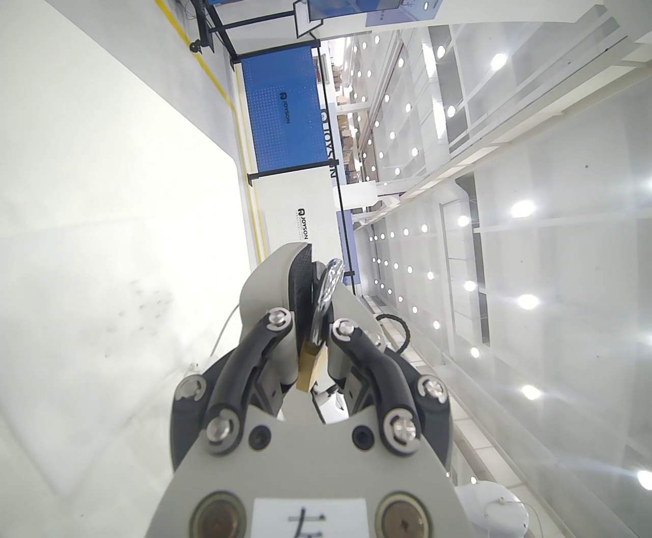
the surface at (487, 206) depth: 5.76 m.
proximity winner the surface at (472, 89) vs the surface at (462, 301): The surface at (472, 89).
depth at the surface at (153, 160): 0.33 m.
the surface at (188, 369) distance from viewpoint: 0.36 m.
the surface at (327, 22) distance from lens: 2.59 m.
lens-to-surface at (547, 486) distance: 4.44 m.
